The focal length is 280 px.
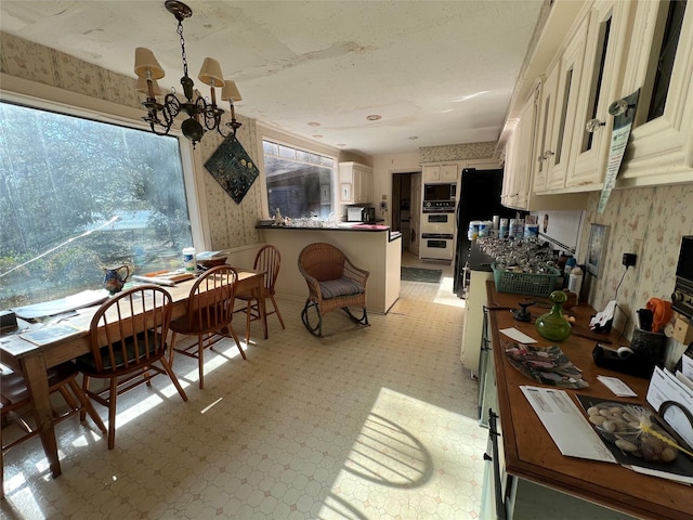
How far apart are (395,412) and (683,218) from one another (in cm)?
172

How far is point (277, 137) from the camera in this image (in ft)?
13.6

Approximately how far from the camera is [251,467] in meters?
1.54

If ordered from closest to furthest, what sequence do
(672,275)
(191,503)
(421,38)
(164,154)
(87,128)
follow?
(672,275) → (191,503) → (421,38) → (87,128) → (164,154)

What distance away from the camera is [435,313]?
11.4 ft

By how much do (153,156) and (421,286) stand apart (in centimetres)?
390

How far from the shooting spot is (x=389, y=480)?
4.76 feet

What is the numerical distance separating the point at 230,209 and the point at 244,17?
215cm

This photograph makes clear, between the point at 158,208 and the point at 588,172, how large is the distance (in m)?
3.26

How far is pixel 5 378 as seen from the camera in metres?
1.54

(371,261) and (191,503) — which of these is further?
(371,261)

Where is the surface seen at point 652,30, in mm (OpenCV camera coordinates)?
(733, -549, 664)

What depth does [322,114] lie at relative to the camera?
3457 millimetres

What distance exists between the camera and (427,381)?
2199 millimetres

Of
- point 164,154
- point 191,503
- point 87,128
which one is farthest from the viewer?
point 164,154

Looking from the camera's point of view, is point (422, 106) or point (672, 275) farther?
point (422, 106)

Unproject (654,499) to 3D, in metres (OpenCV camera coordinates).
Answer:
(0.59, 0.46, 0.53)

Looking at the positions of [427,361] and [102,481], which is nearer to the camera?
[102,481]

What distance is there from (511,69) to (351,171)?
3.72 meters

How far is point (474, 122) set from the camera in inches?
156

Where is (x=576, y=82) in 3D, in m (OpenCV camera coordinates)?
(0.93, -0.71, 1.12)

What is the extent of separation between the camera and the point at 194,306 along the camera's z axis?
207 cm

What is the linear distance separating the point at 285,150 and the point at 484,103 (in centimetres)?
288
